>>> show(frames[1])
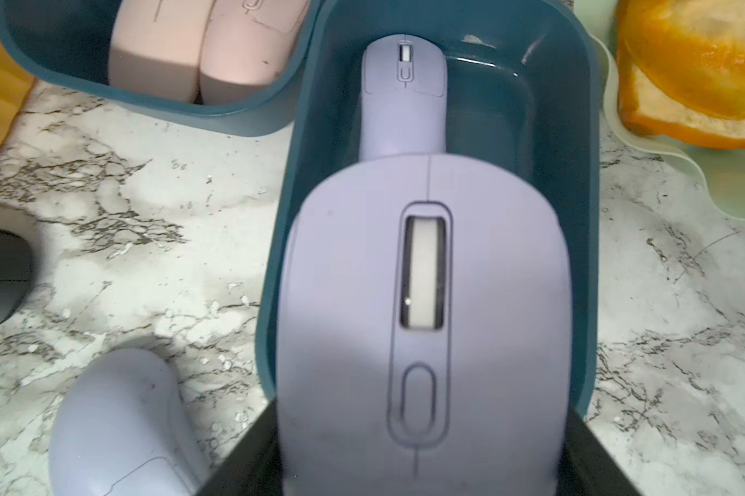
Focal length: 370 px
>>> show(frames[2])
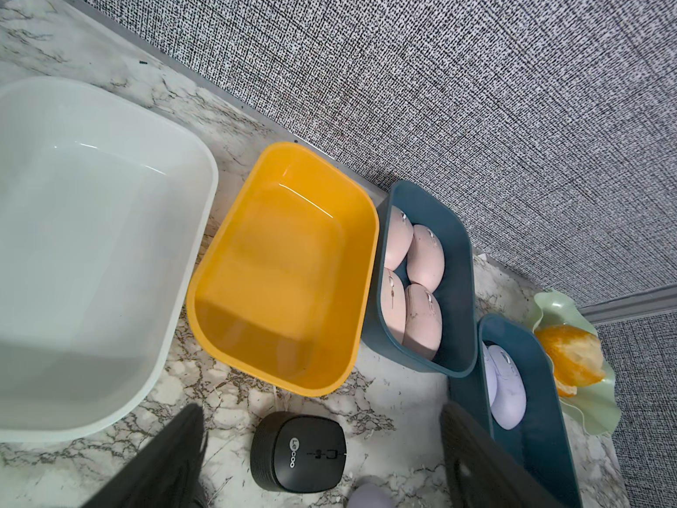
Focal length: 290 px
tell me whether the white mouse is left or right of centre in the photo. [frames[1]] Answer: Left.
